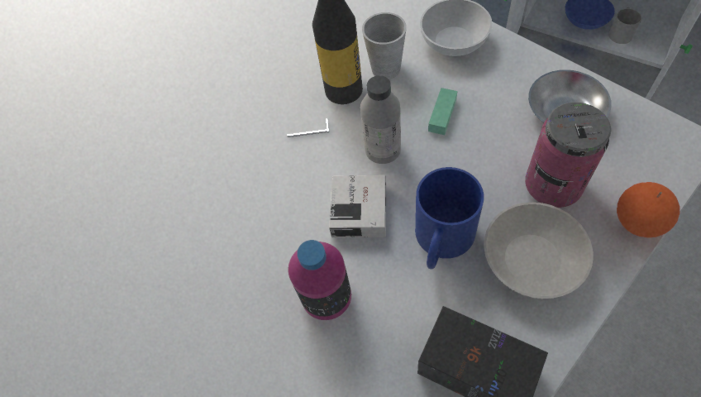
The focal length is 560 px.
What's the z-distance of the mug at pixel (x=447, y=205) from the camera?
Answer:
75.9 centimeters
Guess how far the bottle at pixel (x=381, y=121) is from the lens.
Answer:
72.2 centimeters
What depth does the camera see the block at pixel (x=442, y=111) at?
Answer:
82.1 centimeters
So how far away from us is point (x=350, y=111) in this picture?
Answer:
86.0 centimeters
Point (x=453, y=25) vs the box at pixel (x=479, y=359): how much deeper into the scene is the first?
Answer:
32.6 centimeters
